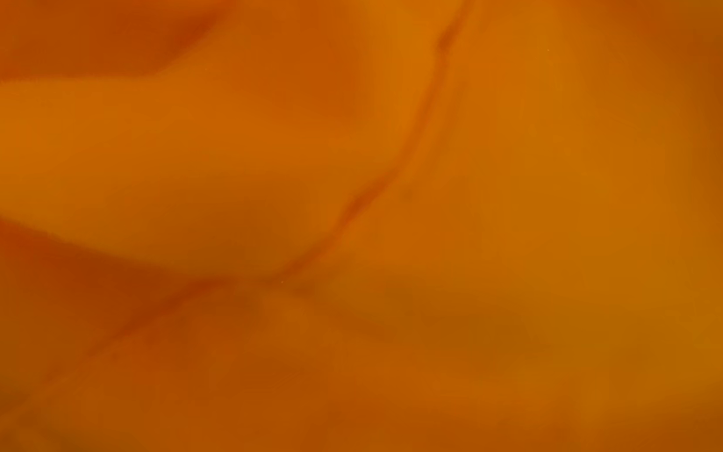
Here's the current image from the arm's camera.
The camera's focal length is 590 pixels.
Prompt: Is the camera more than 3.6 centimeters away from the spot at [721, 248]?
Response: yes

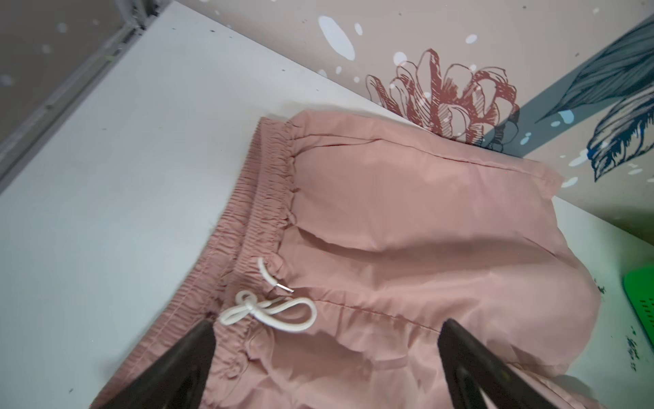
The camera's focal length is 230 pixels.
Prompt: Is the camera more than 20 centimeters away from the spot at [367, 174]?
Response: yes

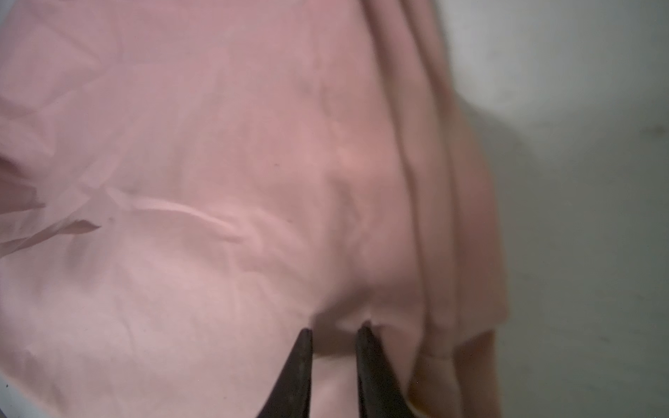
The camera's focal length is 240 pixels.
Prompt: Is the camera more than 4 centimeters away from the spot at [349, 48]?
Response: yes

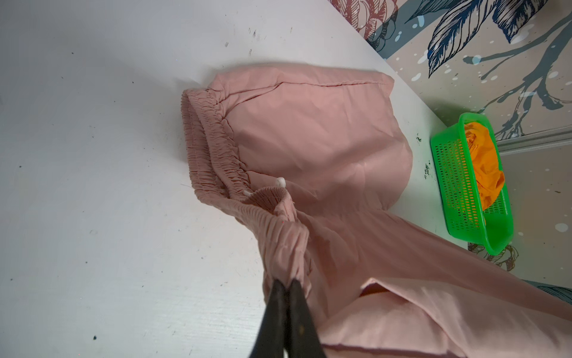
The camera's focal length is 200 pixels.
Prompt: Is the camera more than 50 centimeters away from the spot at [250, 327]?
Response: no

